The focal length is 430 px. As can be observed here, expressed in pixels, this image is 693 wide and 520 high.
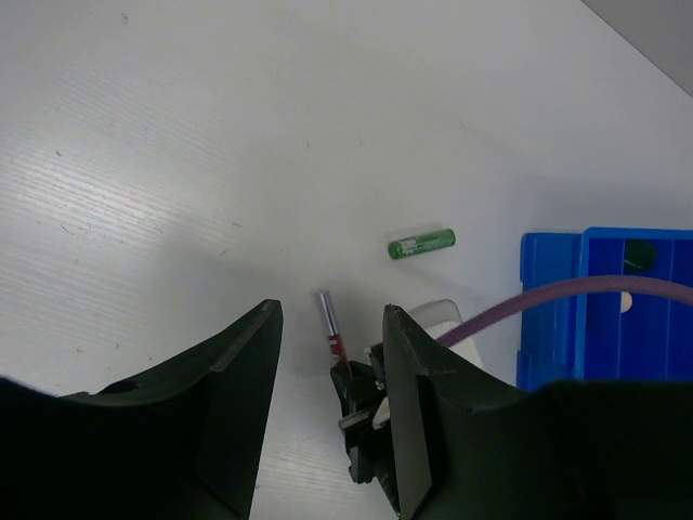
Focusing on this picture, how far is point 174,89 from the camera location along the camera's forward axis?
0.338m

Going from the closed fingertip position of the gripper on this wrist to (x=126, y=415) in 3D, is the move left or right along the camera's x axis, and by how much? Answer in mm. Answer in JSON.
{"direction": "left", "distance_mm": 19}

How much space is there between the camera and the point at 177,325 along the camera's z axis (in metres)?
0.348

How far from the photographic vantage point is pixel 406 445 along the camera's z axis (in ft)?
0.298

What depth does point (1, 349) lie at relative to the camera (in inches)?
11.98

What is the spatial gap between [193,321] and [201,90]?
0.623 ft

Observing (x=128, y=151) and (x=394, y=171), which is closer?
(x=128, y=151)

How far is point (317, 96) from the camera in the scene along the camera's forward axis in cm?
38.3

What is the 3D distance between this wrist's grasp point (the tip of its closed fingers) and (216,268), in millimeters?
233

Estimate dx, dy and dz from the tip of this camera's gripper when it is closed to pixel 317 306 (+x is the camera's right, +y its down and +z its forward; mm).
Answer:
(-20, 22, 244)

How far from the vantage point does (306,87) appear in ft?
1.242

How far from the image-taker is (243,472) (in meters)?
0.101

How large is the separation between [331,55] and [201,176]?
16.2cm

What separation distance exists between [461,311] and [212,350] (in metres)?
0.390

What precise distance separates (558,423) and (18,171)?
37.7 cm

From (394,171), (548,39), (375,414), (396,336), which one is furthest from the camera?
(548,39)

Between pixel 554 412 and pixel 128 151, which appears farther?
pixel 128 151

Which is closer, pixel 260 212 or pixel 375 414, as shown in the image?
pixel 375 414

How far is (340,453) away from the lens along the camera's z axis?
41.0 cm

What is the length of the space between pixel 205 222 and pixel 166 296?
6.8cm

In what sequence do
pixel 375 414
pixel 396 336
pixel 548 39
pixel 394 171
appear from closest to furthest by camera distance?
pixel 396 336
pixel 375 414
pixel 394 171
pixel 548 39

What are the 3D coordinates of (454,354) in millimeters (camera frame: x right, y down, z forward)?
(24, 21, 96)

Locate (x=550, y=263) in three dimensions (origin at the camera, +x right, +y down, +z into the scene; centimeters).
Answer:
(21.3, 0.0, 44.3)

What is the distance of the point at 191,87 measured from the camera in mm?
343

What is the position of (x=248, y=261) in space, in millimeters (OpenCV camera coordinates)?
(-84, -2, 367)

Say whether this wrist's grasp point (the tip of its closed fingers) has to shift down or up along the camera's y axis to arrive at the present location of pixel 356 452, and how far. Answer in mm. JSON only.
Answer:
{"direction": "down", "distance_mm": 107}

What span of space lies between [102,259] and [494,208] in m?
0.380
